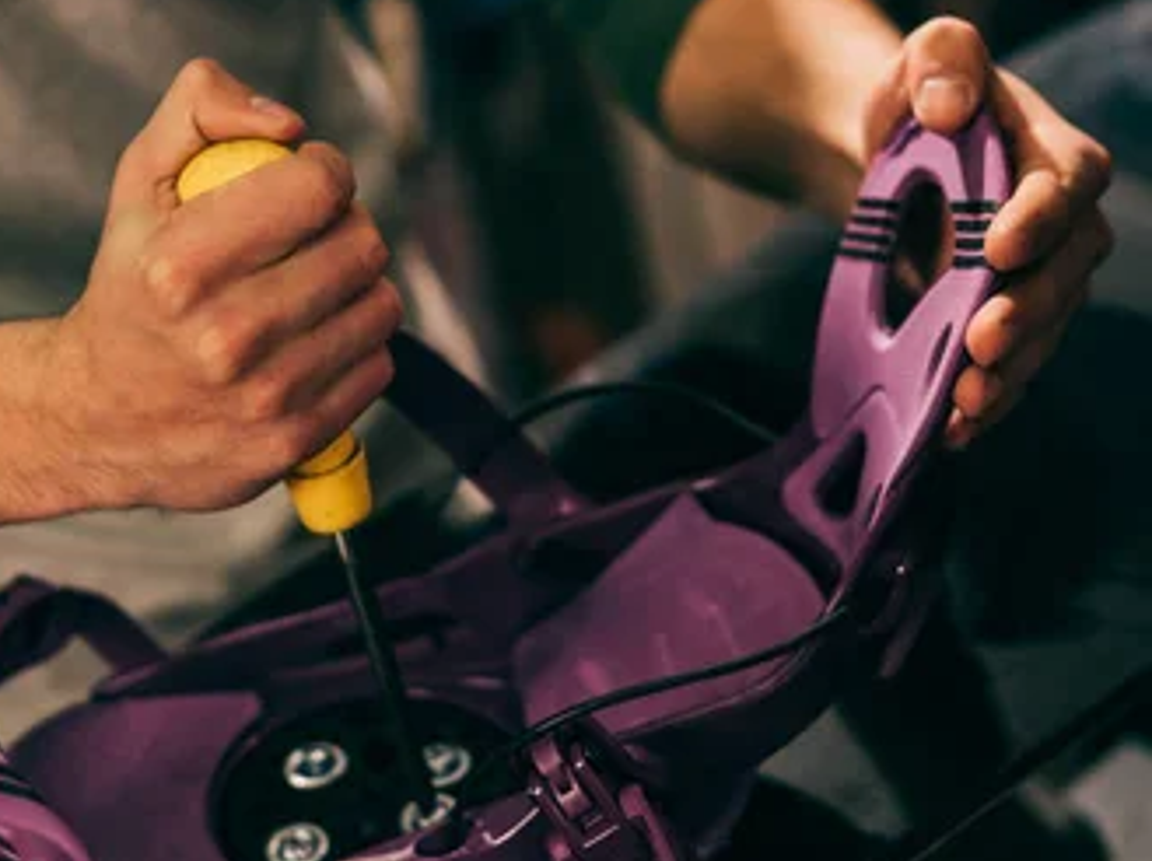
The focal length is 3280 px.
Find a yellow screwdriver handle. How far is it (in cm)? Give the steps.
Location: (341, 460)
Edges: (222, 141), (348, 530)
Apparent size = sqrt((348 - 222)^2 + (530 - 141)^2) = 409 px
Physical size: about 10.6 cm
Depth = focal length * physical size / apparent size = 3280 * 10.6 / 409 = 85.0 cm
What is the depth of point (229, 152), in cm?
80.0
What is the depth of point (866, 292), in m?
0.941
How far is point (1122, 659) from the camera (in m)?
0.908
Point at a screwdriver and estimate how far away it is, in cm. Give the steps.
Location: (330, 491)
Edges: (225, 141), (428, 820)
Apparent size = sqrt((428 - 225)^2 + (820 - 141)^2) = 709 px
Physical size: about 18.3 cm
Depth = focal length * physical size / apparent size = 3280 * 18.3 / 709 = 84.7 cm
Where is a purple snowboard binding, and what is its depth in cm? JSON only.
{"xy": [526, 757], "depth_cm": 83.4}
